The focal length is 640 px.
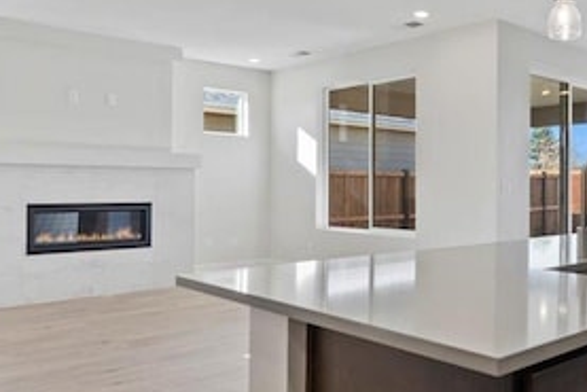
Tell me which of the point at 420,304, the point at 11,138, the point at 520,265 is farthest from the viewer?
the point at 11,138

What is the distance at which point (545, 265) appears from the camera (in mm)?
1886

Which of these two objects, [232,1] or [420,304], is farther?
[232,1]

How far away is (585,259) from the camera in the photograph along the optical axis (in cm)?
200

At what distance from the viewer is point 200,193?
816 cm

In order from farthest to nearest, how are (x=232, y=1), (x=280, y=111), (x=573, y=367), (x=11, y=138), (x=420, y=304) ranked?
(x=280, y=111), (x=11, y=138), (x=232, y=1), (x=420, y=304), (x=573, y=367)

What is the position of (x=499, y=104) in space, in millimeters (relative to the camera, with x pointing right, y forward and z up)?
(1824, 5410, 809)

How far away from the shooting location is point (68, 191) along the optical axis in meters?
6.71

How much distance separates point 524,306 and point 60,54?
6245 mm

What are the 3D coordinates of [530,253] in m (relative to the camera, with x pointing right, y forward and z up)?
(0.86, 2.21, -0.21)

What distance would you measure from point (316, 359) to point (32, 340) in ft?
13.3

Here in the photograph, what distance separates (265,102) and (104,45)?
2.28 meters

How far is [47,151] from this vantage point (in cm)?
649

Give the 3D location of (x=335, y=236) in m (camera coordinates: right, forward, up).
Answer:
(0.54, 7.58, -0.47)

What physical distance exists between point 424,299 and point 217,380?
267 cm

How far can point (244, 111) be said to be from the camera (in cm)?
850

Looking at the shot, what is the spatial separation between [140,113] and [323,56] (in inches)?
80.5

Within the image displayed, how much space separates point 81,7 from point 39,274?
2464 millimetres

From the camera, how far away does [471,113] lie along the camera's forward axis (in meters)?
5.66

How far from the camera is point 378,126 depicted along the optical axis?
705cm

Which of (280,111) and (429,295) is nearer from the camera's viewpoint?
(429,295)

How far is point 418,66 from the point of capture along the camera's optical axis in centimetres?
628
